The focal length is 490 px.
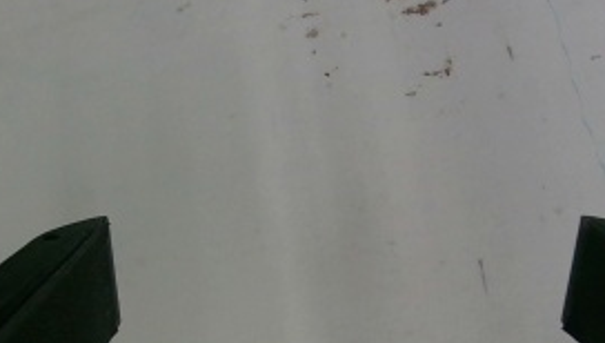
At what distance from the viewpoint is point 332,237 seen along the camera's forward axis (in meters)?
0.222

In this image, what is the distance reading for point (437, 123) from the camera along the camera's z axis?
0.230 metres

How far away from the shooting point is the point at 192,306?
0.718 ft

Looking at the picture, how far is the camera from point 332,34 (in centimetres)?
24.4

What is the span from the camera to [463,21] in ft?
0.790

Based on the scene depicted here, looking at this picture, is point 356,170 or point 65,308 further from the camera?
point 356,170

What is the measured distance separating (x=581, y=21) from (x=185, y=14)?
193 millimetres

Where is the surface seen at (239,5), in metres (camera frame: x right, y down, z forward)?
(-0.032, -0.083, 0.250)

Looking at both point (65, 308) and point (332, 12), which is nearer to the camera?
point (65, 308)

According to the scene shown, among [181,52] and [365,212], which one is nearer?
[365,212]

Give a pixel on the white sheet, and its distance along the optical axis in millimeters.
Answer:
[268,272], 220 millimeters

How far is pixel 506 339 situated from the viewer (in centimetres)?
20.7

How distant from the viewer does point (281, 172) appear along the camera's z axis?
0.230 m

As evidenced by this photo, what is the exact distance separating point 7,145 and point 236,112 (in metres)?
0.118

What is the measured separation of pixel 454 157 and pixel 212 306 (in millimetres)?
132

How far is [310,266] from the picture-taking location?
219mm

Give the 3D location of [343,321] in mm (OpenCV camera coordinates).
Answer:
(18, 67, 213)

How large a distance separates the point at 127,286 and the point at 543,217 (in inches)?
7.63
